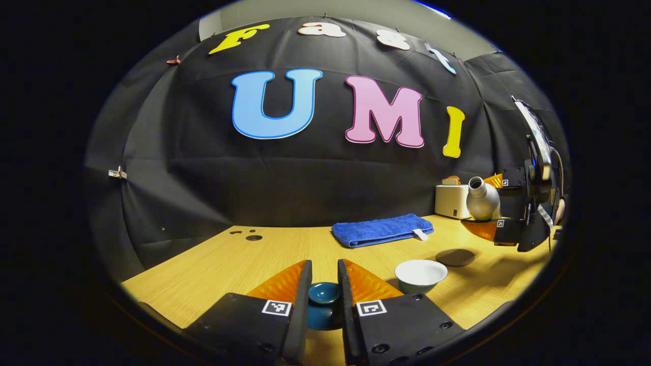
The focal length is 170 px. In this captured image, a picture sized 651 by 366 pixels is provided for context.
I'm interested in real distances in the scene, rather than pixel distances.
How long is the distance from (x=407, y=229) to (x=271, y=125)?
1.905ft

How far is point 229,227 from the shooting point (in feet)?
1.826

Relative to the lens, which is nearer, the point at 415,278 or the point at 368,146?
the point at 415,278

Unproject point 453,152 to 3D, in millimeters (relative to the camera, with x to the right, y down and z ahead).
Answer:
(653, -195, 617)

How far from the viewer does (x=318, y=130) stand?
513mm

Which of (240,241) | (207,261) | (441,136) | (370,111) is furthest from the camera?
(441,136)

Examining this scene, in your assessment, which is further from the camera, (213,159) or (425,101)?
(425,101)

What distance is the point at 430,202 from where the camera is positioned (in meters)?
0.677

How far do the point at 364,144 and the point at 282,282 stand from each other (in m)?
0.548

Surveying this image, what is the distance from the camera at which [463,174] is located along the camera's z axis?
0.662 m

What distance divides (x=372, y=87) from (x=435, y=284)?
67.0cm

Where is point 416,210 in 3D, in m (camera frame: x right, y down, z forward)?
(0.434, 0.126, 0.671)

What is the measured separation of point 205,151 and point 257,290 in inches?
22.73

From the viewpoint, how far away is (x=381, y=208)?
632 millimetres

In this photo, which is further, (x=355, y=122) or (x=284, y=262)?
(x=355, y=122)

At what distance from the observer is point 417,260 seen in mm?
205

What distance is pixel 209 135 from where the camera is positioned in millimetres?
442

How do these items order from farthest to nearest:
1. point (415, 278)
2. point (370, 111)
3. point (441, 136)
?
point (441, 136), point (370, 111), point (415, 278)

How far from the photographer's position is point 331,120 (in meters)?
0.509

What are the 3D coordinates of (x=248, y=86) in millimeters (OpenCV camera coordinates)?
(-266, -397, 420)

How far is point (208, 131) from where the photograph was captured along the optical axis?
43.6 cm

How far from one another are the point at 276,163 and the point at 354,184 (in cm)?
28.8

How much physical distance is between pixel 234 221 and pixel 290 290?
581 mm
